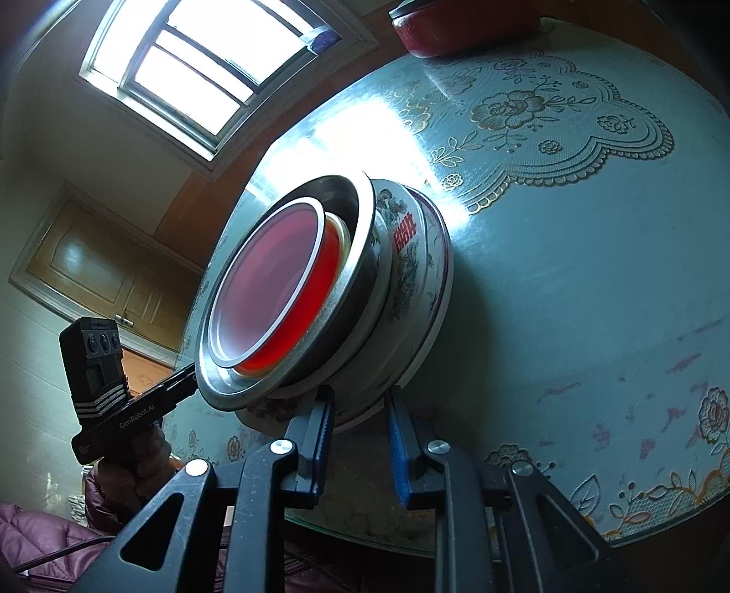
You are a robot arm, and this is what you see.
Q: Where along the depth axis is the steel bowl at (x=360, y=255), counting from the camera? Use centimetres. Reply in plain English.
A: Looking through the camera, the steel bowl at (x=360, y=255) is about 11.1 cm away.
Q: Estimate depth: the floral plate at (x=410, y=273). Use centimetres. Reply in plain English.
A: The depth of the floral plate at (x=410, y=273) is 13.3 cm.
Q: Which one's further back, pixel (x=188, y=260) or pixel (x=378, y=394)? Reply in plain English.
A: Given pixel (x=188, y=260) and pixel (x=378, y=394), the farther one from the lens is pixel (x=188, y=260).
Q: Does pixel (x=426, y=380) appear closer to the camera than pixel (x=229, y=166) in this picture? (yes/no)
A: yes
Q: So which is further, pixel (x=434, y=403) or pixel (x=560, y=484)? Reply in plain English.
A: For pixel (x=434, y=403) versus pixel (x=560, y=484), the deeper object is pixel (x=434, y=403).
